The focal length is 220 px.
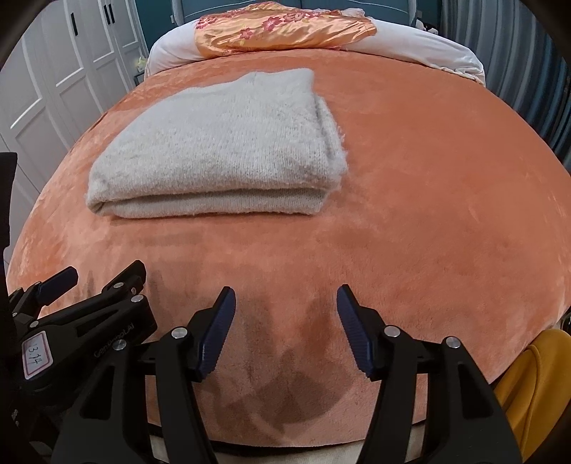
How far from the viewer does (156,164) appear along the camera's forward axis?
0.144 meters

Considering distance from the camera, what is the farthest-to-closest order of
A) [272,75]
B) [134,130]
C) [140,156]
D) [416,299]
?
[272,75] → [134,130] → [140,156] → [416,299]

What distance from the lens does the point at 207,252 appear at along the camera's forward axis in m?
0.156

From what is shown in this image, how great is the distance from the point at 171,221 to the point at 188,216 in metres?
0.017

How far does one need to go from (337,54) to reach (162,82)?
0.626 m

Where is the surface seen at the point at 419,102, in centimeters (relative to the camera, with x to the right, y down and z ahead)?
(25.5, -24.6, 30.7)

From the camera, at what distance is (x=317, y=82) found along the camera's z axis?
0.359 m

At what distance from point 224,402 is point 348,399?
0.072m

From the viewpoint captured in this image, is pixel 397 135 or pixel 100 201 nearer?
pixel 100 201

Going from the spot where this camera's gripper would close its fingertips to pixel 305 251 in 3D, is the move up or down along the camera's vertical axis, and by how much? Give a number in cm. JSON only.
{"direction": "up", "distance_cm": 2.3}

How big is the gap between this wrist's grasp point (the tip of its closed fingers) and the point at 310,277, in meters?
0.020

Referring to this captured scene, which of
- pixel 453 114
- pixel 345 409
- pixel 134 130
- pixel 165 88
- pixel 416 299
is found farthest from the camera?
pixel 165 88

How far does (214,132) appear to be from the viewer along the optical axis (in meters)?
0.149

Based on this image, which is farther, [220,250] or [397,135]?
[397,135]

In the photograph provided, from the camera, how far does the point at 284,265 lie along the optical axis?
14.7 cm

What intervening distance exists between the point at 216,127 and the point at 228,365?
16.8cm

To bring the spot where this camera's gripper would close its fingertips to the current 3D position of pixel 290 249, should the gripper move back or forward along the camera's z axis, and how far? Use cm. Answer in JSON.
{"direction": "forward", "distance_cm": 2.5}

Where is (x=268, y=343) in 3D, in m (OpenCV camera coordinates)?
(-0.010, 0.066, 0.118)

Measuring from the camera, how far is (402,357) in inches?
2.25

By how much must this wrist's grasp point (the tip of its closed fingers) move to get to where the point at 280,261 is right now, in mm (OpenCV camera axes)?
(-4, -16, 20)

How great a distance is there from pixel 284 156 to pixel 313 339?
0.116m

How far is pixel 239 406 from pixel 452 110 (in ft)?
1.842

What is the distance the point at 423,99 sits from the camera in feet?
1.052

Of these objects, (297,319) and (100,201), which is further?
(100,201)

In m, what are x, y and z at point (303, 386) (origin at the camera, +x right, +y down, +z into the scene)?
(0.011, 0.088, 0.102)

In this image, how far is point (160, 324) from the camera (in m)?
0.125

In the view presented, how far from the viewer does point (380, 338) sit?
7.0 centimetres
